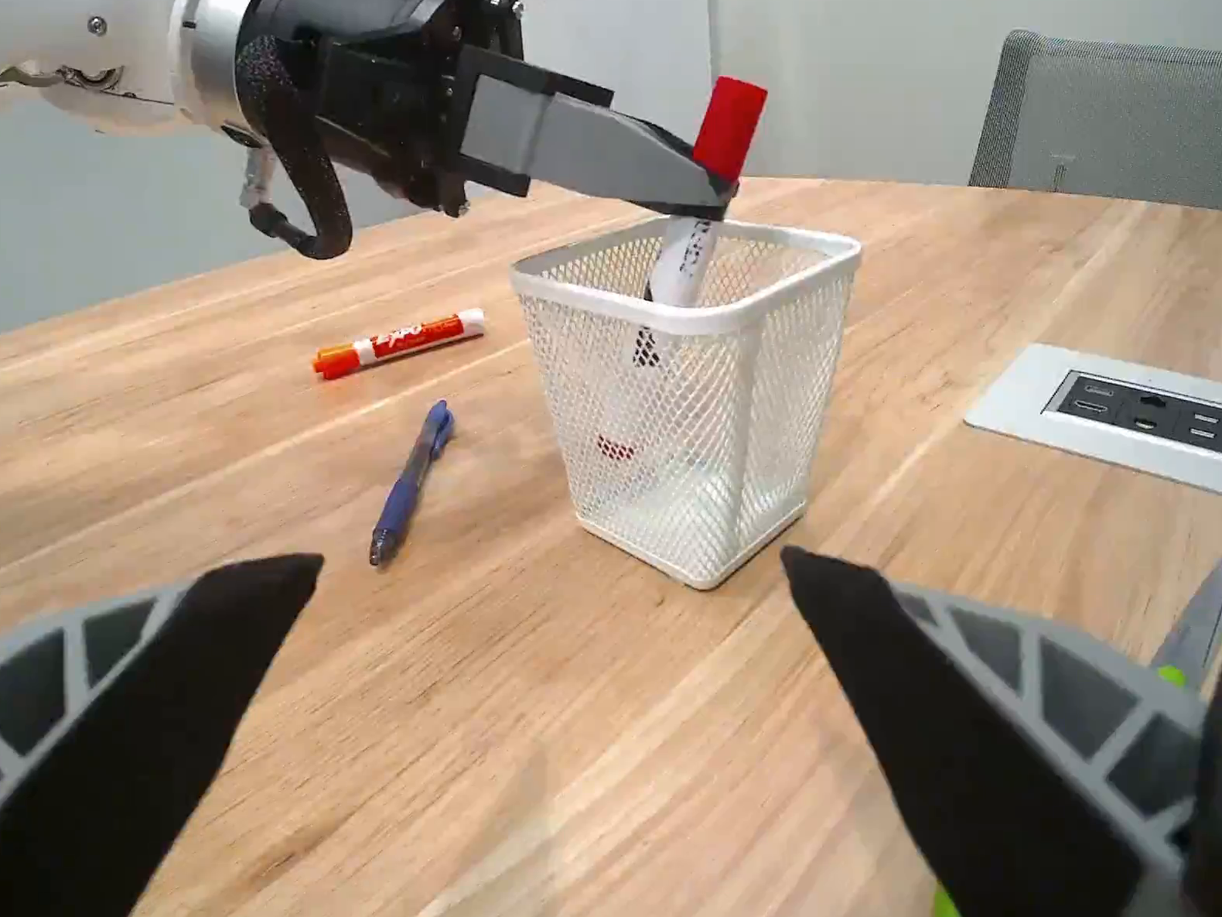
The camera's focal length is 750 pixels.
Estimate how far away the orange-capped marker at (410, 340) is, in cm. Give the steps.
Physical size ~ 11.9 cm
Opposite edges: (314, 368), (484, 320)
Size in the image = sqrt((484 - 314)**2 + (368 - 320)**2) = 177 px
Depth = focal length * physical size / size in the image = 750 * 11.9 / 177 = 50.4 cm
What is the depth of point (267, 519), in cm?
33.6
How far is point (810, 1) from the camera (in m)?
2.555
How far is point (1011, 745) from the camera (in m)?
0.064
